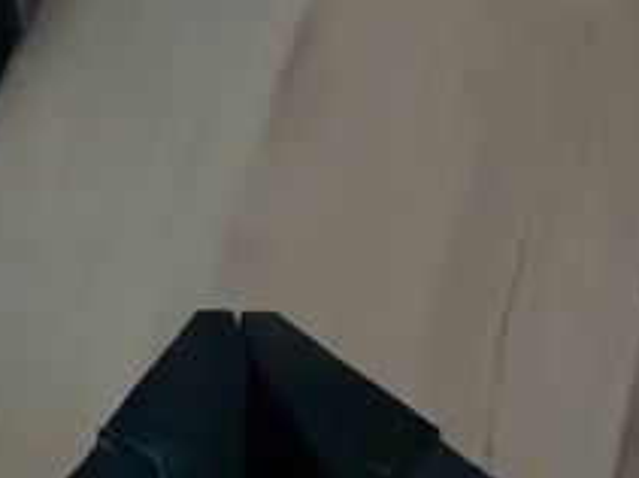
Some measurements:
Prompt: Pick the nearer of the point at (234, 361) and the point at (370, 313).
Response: the point at (234, 361)

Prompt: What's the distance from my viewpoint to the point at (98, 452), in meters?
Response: 0.071 m

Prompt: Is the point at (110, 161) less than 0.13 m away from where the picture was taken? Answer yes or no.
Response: no

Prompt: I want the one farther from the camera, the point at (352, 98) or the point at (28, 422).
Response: the point at (352, 98)

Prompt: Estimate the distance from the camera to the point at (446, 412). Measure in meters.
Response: 0.208 m

